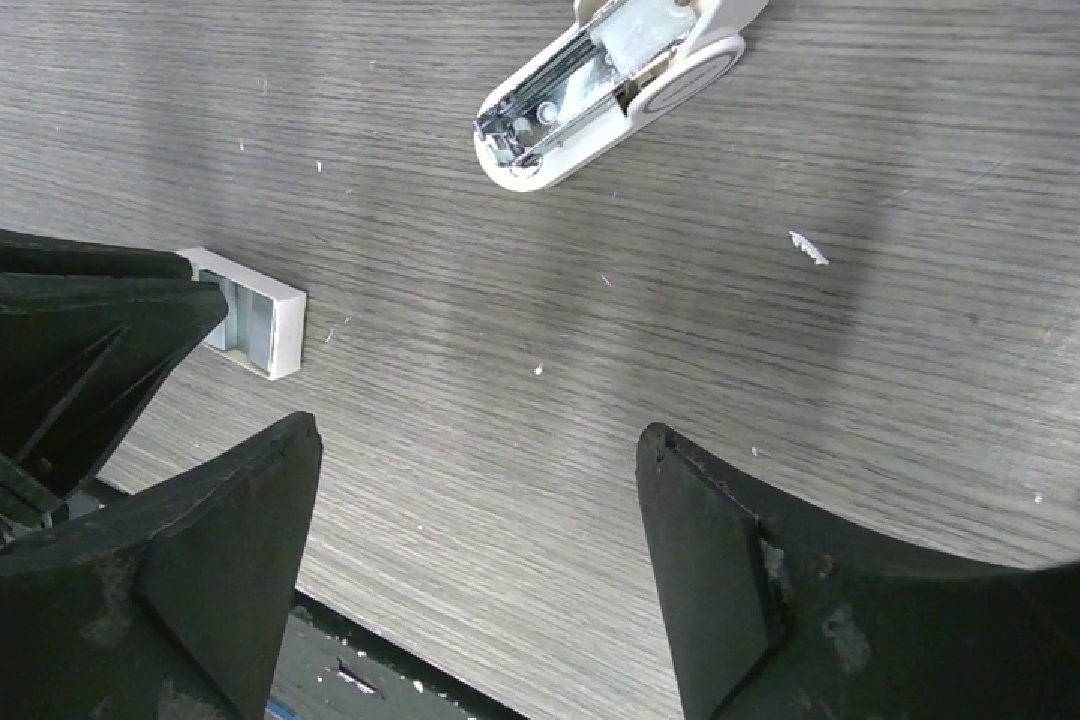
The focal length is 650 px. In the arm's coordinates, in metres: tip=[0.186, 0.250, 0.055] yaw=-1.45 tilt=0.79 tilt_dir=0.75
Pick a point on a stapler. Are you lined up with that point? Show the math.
Stapler: pixel (641, 51)
Where the gripper would land if it went straight down: (553, 388)
Error right in the image ≈ 0.027 m
Error up in the image ≈ 0.082 m
Image right, in the arm's axes = (cos(yaw), sin(yaw)) = (cos(-1.45), sin(-1.45)) = (0.121, -0.993)
Image up, in the arm's axes = (-sin(yaw), cos(yaw)) = (0.993, 0.121)
Move = error right × image right + error up × image up = 0.027 × (0.121, -0.993) + 0.082 × (0.993, 0.121) = (0.085, -0.017) m
New position = tip + move = (0.186, 0.250) + (0.085, -0.017) = (0.271, 0.233) m
Distance to move = √(0.085² + (-0.017)²) = 0.087 m
Lined up (within 0.02 m)? 0.087 ≥ 0.02, so no
